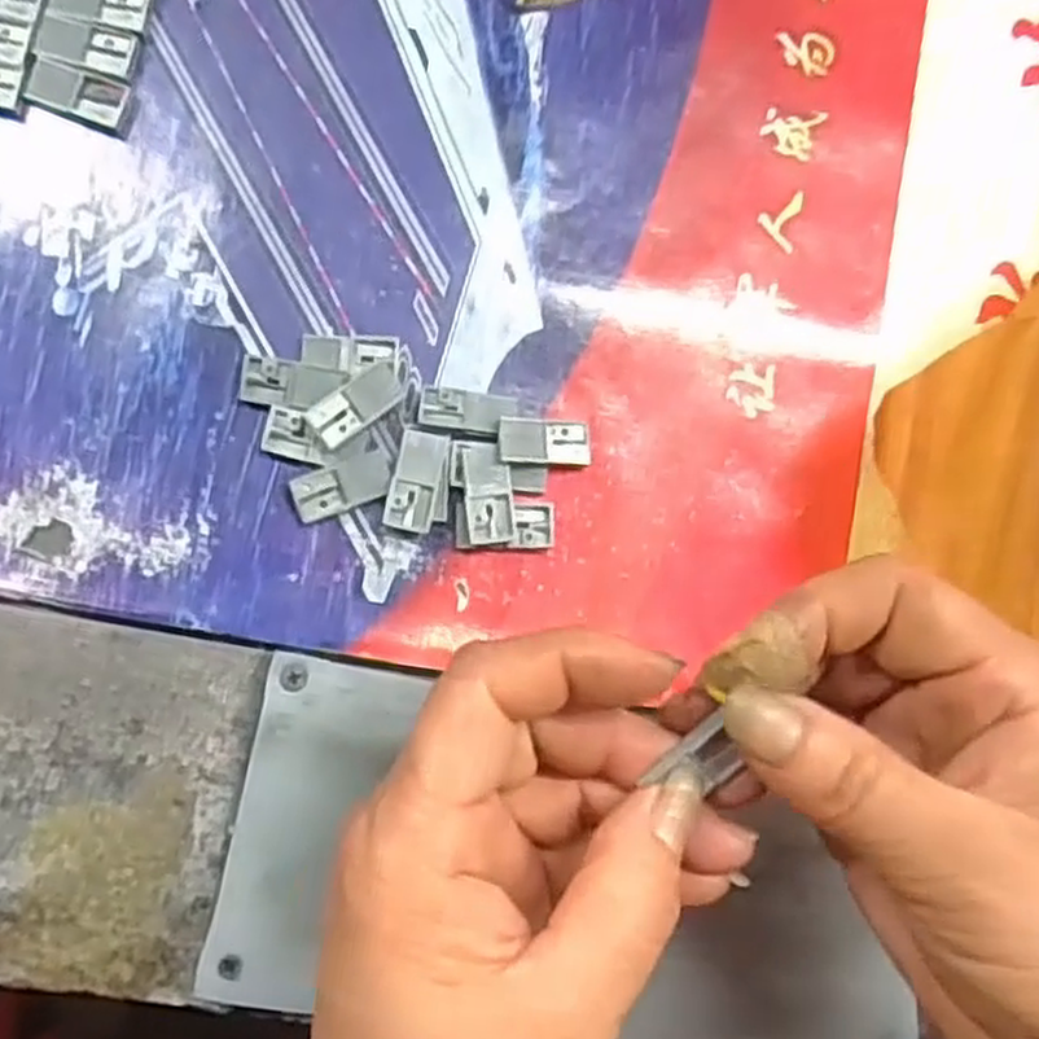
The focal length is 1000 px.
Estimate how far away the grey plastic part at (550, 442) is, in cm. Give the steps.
Edges: (497, 440), (589, 444)
True size ~ 2.7 cm
Apparent size = sqrt((589 - 497)**2 + (444 - 440)**2) = 92 px
Distance = focal length * true size / apparent size = 1000 * 2.7 / 92 = 29.3 cm
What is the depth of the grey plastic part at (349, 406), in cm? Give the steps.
Edges: (314, 435), (397, 374)
True size ~ 2.9 cm
Apparent size = sqrt((397 - 314)**2 + (435 - 374)**2) = 103 px
Distance = focal length * true size / apparent size = 1000 * 2.9 / 103 = 28.2 cm
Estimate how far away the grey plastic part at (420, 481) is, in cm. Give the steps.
Edges: (430, 432), (412, 534)
True size ~ 3.0 cm
Apparent size = sqrt((430 - 412)**2 + (534 - 432)**2) = 104 px
Distance = focal length * true size / apparent size = 1000 * 3.0 / 104 = 28.8 cm
